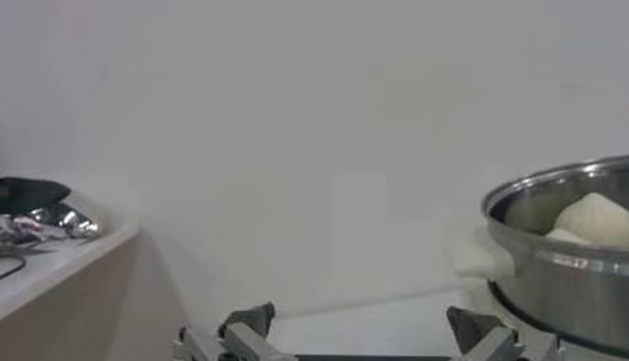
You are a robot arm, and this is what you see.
Measured from the camera, the closer of pixel (421, 350) and pixel (397, 169) is pixel (421, 350).
In camera coordinates, pixel (223, 118) has a depth of 68.8 cm.
Judging by eye, pixel (543, 273) is 28.7 cm from the camera.
The distance separating pixel (223, 118) and pixel (392, 160) is roughly 26.4 cm.
Measured from the camera, pixel (4, 162) is 73.0 cm away.
